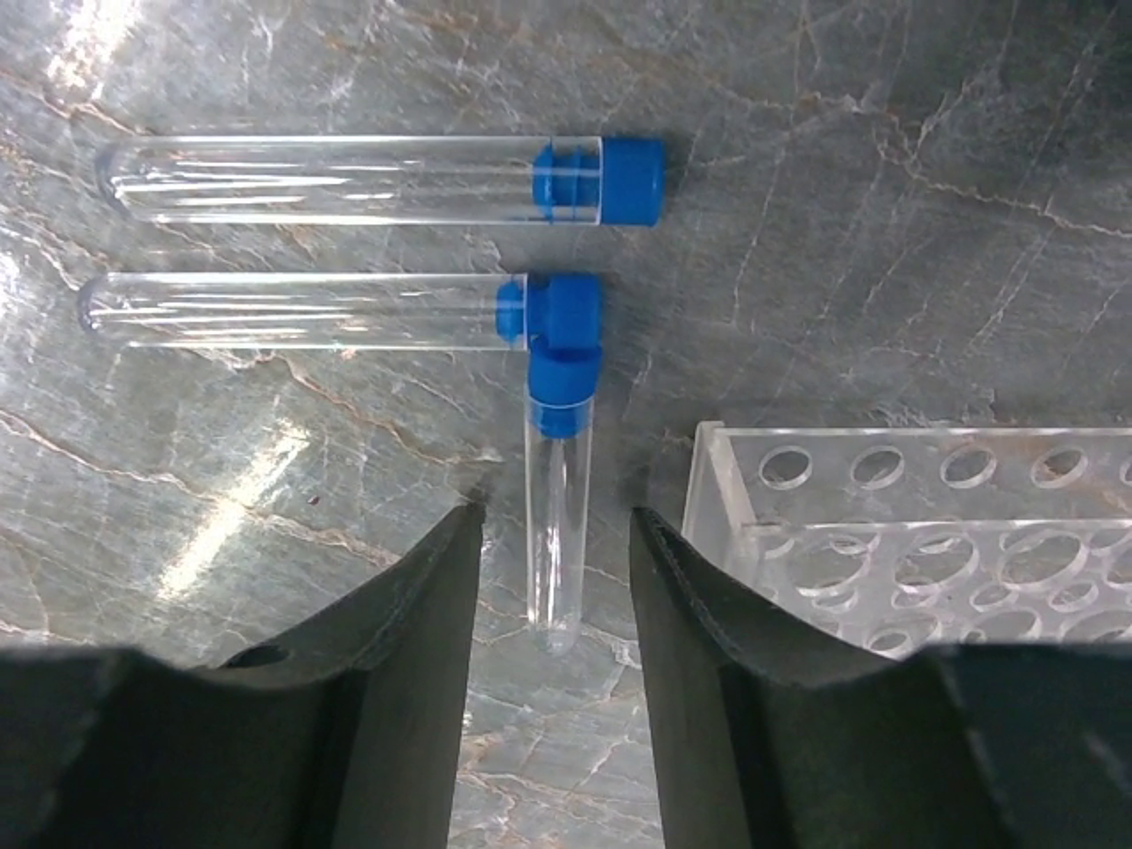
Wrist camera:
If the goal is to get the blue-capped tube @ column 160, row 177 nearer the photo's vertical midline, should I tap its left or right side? left
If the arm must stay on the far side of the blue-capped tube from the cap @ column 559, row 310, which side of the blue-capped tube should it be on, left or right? left
